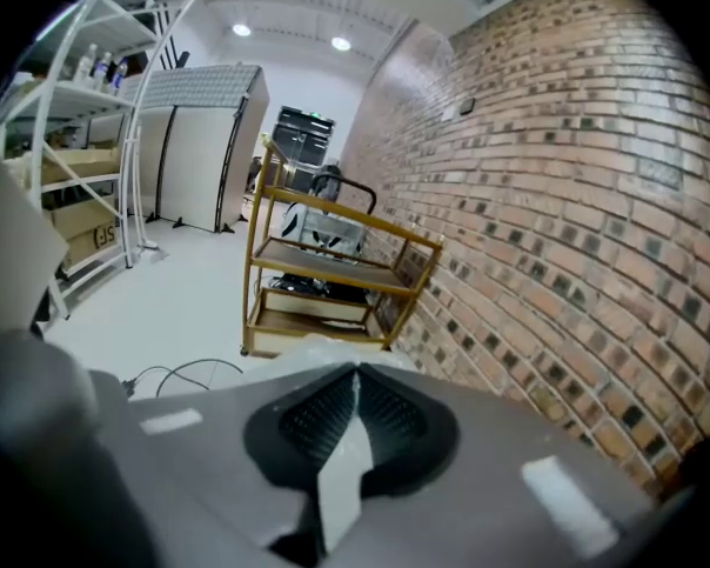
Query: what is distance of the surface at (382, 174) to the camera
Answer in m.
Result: 1.43
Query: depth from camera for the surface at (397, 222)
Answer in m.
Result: 1.07
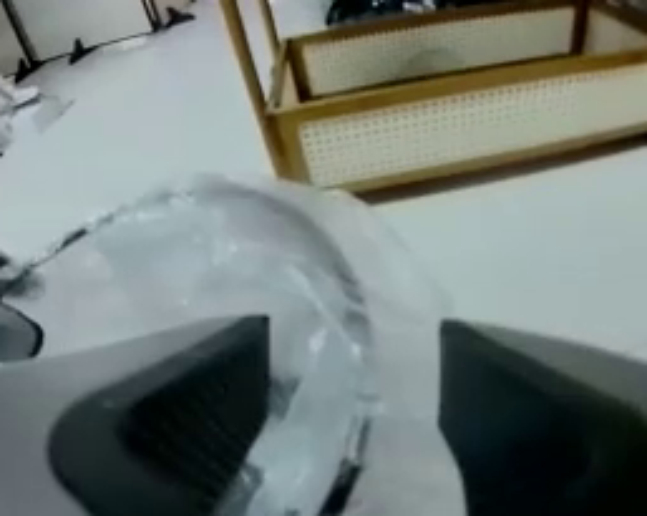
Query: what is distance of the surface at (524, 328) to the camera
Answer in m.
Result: 0.40
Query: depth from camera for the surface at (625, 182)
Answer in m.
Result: 0.47
